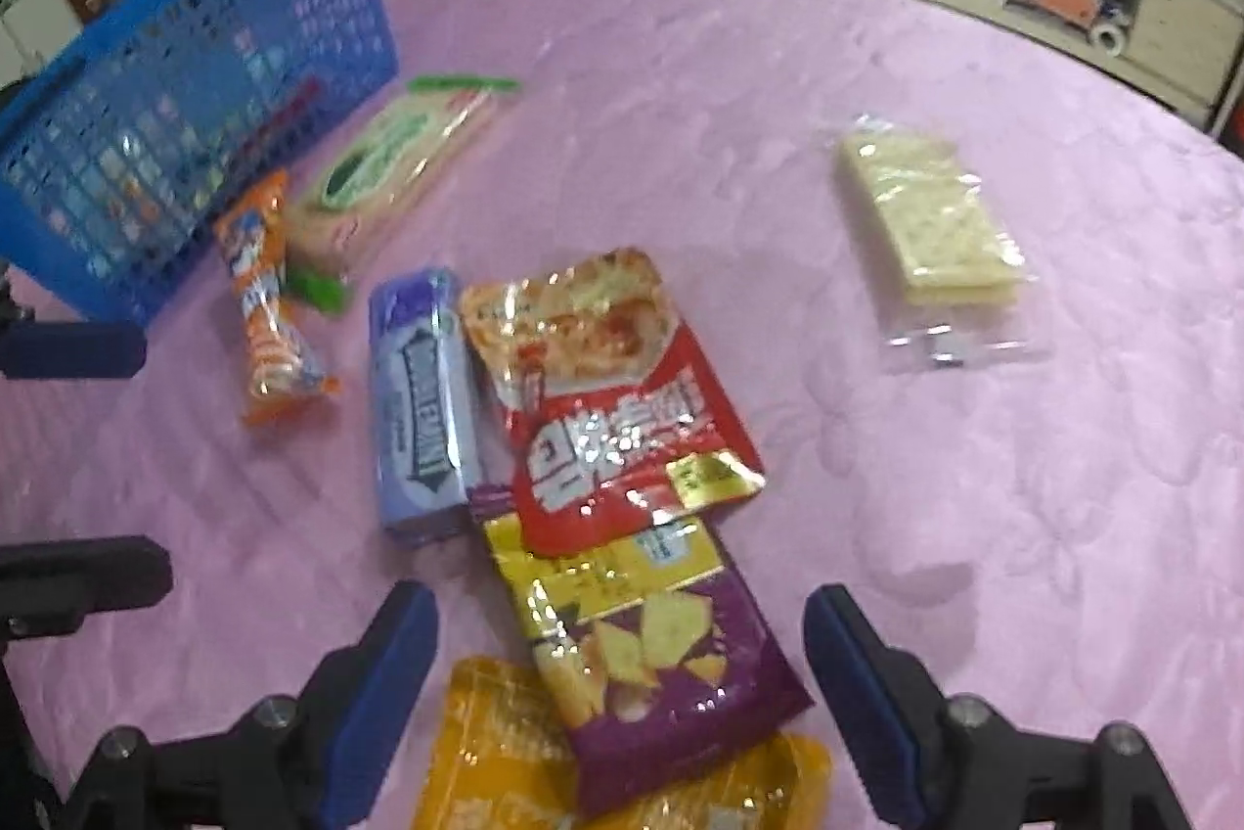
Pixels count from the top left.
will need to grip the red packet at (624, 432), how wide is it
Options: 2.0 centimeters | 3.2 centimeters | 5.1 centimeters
5.1 centimeters
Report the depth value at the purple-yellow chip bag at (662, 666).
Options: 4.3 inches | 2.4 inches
4.3 inches
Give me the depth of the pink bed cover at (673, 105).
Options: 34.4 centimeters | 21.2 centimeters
21.2 centimeters
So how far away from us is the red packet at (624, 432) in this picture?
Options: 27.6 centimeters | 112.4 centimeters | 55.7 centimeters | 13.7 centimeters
13.7 centimeters
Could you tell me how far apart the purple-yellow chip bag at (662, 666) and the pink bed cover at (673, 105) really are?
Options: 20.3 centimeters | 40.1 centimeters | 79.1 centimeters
20.3 centimeters
